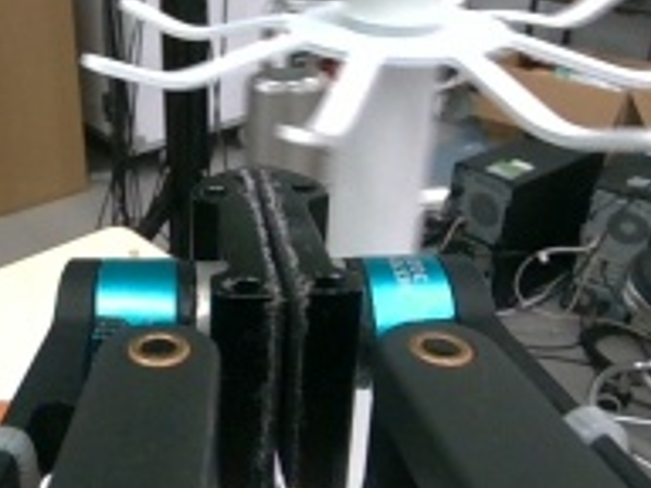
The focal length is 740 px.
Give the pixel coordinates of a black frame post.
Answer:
(188,18)

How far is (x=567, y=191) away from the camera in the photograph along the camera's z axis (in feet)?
6.373

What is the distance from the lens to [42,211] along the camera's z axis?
7.485 feet

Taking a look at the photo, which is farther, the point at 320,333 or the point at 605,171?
the point at 605,171

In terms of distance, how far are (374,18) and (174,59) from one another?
159.1 cm

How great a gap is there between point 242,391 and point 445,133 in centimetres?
306.7

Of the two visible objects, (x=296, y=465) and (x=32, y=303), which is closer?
(x=296, y=465)

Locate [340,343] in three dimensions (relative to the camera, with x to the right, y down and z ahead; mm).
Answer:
(1, 11, 82)

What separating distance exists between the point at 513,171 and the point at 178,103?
0.814 m

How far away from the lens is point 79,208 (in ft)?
7.596

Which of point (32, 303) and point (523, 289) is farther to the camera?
point (523, 289)

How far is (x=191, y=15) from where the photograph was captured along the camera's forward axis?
5.056 feet

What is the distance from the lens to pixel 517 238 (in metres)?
1.900

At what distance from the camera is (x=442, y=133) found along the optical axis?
10.111 ft

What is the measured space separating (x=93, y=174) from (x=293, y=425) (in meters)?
2.579

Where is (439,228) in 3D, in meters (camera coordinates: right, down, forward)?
(0.320, -0.048, 2.289)

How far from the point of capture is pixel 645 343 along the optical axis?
1862 mm

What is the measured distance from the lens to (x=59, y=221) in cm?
223.4
